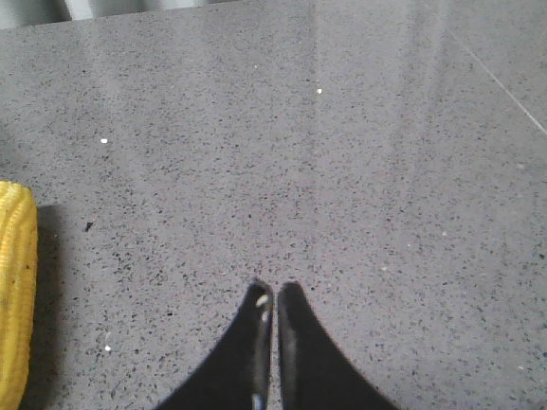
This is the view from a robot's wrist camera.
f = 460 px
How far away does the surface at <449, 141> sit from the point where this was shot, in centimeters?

37.3

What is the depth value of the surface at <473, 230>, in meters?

0.308

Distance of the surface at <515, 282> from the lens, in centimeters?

27.9

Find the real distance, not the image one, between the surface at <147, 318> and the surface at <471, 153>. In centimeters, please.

26.6

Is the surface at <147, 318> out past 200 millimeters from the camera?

Yes

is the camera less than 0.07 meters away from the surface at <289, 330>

No

